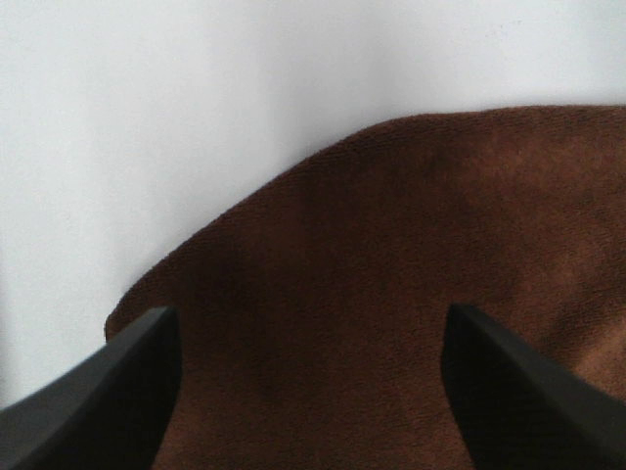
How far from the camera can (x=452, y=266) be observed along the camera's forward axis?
0.613ft

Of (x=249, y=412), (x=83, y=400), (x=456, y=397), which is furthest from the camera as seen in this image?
(x=249, y=412)

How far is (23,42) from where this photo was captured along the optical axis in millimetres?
189

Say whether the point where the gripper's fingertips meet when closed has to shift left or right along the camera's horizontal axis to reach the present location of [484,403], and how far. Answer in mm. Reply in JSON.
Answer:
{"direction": "right", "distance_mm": 35}

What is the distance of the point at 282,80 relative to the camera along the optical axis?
194mm

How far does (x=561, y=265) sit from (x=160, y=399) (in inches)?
6.16

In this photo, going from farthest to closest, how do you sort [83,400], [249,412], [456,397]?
[249,412], [456,397], [83,400]

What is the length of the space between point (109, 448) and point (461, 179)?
15.0 cm

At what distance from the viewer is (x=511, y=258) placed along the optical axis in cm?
18.9

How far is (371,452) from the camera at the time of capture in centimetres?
18.3

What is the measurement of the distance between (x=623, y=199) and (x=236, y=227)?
0.15m

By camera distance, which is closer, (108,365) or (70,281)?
(108,365)

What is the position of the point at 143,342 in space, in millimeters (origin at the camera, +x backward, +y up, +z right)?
(-96, -26, -33)

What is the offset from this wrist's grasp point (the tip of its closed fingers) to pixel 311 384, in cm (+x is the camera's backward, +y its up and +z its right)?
(-6.2, -3.3, 0.0)

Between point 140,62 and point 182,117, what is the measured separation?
27 millimetres

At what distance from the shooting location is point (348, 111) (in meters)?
0.19

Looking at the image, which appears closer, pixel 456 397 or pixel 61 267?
pixel 456 397

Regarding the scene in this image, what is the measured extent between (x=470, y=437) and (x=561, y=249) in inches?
4.36

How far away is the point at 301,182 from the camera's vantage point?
18.5 centimetres

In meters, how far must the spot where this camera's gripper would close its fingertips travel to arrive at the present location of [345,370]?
0.07

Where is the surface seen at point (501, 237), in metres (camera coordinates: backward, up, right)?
(-0.189, -0.009, 0.074)

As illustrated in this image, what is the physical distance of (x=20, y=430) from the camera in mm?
68

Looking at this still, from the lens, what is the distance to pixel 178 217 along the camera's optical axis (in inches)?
7.40

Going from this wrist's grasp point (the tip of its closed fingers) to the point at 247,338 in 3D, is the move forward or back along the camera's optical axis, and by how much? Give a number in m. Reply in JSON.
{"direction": "forward", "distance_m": 0.062}

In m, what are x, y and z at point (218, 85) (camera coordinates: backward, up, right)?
(-0.192, 0.051, -0.037)

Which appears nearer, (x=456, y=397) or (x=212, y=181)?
(x=456, y=397)

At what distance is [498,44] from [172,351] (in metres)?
0.17
